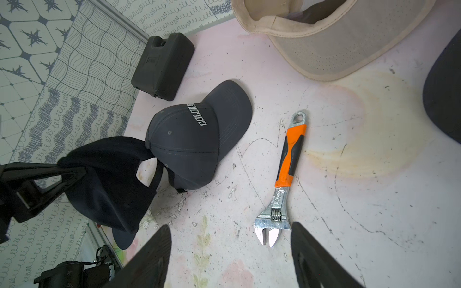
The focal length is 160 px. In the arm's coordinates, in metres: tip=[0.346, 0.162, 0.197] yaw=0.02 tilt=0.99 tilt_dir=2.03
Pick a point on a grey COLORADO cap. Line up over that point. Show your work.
Grey COLORADO cap: pixel (189, 139)
Spot straight below the gripper: (297, 221)
Gap right in the picture ≈ -0.154 m
Gap up in the picture ≈ 0.126 m
Picture right, in the arm's axes = (cos(yaw), sin(yaw)) = (cos(0.02), sin(0.02)) = (1.000, 0.020)
Picture up, in the arm's axes = (-sin(yaw), cos(yaw)) = (-0.020, 1.000)
Move = gap right * picture right + gap up * picture up = -0.154 * (1.000, 0.020) + 0.126 * (-0.020, 1.000) = (-0.157, 0.123) m
Goal = tip + move = (0.346, 0.162) + (-0.157, 0.123) = (0.189, 0.285) m
Length of the move = sqrt((-0.157)^2 + 0.123^2) = 0.199 m
Already lined up (within 0.02 m)? 0.199 >= 0.02, so no
